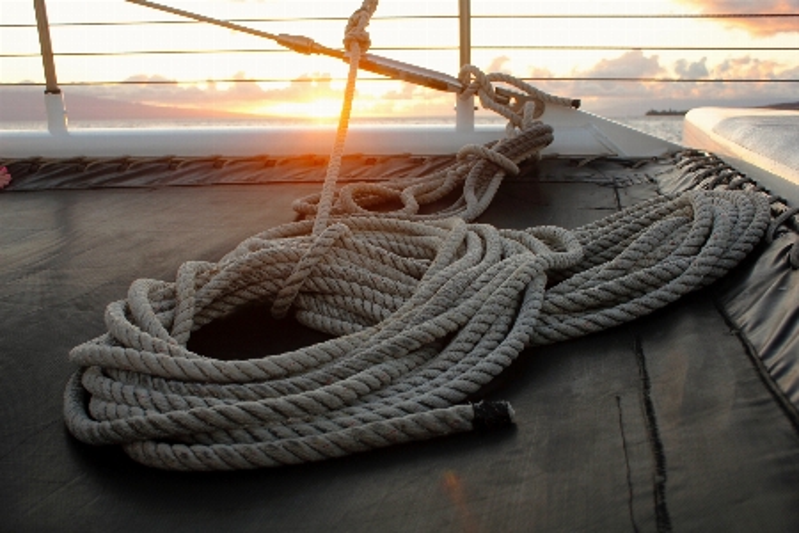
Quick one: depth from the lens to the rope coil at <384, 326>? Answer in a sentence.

The z-distance from the camera to the rope coil at <384, 326> is 4.7 ft.

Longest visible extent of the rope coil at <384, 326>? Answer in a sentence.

At full length, the rope coil at <384, 326> measures close to 2.8 ft.

